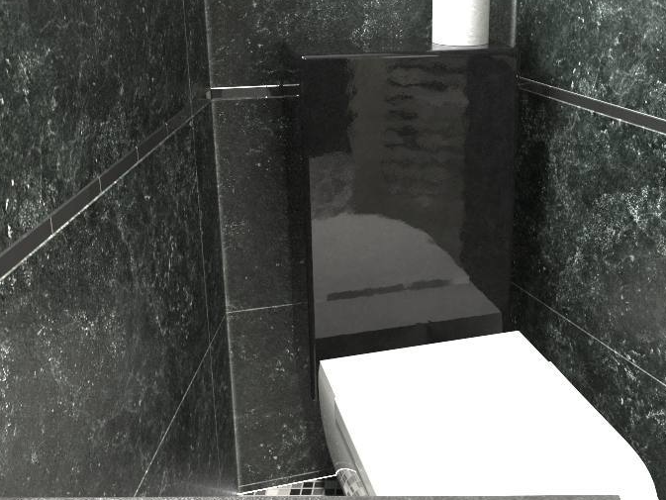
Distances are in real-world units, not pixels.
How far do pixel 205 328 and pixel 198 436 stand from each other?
229 millimetres

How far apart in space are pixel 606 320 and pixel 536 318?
30cm

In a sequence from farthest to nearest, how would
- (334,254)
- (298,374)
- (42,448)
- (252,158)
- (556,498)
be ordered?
(298,374) → (252,158) → (334,254) → (42,448) → (556,498)

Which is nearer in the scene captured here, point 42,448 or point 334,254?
point 42,448

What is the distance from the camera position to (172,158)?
1.70 metres

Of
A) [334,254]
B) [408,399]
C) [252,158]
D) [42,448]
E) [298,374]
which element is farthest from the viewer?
[298,374]

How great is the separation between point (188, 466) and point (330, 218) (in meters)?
0.59

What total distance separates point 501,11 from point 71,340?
1316mm

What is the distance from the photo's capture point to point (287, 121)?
1982 mm

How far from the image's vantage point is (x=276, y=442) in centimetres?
234

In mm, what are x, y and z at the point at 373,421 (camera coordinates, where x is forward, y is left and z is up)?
(1668, -79, -325)

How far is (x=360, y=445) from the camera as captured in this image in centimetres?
160

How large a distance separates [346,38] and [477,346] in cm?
77

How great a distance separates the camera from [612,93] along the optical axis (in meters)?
1.76

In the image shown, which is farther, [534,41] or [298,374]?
[298,374]

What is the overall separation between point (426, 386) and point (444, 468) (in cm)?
28

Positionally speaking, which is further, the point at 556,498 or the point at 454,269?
the point at 454,269

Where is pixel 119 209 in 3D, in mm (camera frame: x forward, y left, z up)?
(1413, 331, 65)

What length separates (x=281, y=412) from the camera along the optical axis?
231cm

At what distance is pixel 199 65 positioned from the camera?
1.88m

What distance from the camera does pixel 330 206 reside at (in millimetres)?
1881

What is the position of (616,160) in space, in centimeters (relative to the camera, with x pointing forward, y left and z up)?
(179, -60, 19)

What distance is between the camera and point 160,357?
64.9 inches
